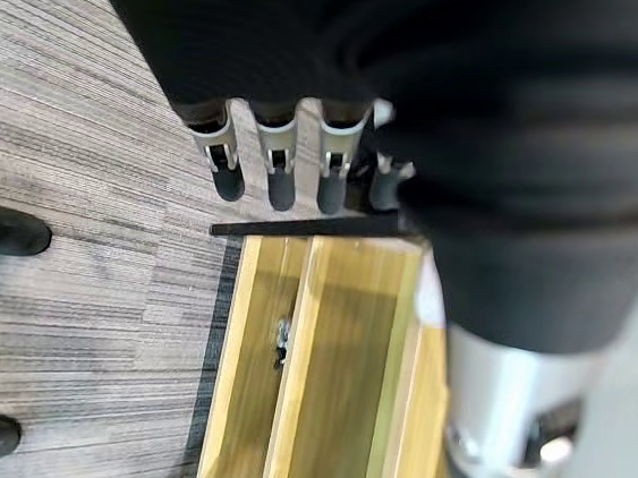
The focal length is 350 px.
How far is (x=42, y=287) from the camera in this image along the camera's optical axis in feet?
1.81

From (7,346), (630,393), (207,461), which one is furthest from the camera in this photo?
(207,461)

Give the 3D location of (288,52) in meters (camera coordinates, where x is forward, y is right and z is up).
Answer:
(0.066, -0.005, 0.033)

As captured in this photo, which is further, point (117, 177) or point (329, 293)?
point (117, 177)

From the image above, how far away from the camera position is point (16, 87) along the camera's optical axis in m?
0.53

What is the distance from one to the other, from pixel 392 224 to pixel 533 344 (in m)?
0.31

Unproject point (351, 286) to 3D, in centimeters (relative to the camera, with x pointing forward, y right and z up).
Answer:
(55.7, 5.3, -7.6)

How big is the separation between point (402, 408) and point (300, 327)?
0.674 feet

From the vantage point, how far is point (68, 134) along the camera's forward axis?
567 mm

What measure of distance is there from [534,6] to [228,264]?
74.3 centimetres

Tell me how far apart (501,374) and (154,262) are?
0.67 meters

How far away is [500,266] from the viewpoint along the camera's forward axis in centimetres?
5.2

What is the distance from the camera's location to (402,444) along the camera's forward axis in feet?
1.08

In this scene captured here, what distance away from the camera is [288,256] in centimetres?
69.8

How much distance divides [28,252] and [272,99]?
0.60 m

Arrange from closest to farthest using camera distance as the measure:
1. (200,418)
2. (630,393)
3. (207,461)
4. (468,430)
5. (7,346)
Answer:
(468,430) → (630,393) → (7,346) → (207,461) → (200,418)

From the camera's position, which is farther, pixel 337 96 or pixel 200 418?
pixel 200 418

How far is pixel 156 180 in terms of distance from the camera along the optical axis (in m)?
0.65

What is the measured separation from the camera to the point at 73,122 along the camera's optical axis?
57.1 centimetres

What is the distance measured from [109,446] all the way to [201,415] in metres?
0.16

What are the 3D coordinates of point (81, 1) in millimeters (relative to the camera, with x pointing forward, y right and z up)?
(571, -362, 361)

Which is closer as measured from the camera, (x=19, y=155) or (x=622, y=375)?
(x=622, y=375)

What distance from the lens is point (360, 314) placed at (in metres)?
0.57
